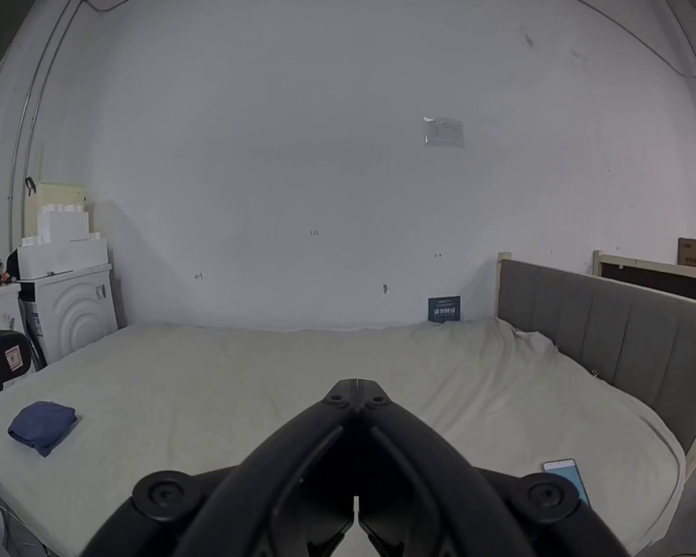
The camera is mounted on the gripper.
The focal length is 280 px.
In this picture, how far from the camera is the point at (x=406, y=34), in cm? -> Its depth is about 112.9 centimetres.
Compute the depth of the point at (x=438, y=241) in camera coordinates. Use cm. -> The point at (x=438, y=241) sits about 132.5 centimetres away.
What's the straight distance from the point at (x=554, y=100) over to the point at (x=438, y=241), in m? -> Roughly 1.285 metres.
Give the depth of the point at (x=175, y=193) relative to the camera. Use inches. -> 50.7 inches, roughly.
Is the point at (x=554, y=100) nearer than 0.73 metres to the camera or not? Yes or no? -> no
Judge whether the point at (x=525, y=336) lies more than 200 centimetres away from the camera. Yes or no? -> no
